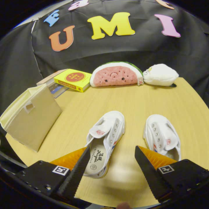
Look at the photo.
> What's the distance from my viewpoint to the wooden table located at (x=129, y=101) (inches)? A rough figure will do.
Maybe 16 in.
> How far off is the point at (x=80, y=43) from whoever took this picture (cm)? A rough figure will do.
Close to 63 cm.
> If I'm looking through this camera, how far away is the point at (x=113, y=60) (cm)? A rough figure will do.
67 cm from the camera.
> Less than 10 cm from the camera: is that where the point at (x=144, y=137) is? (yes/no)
no
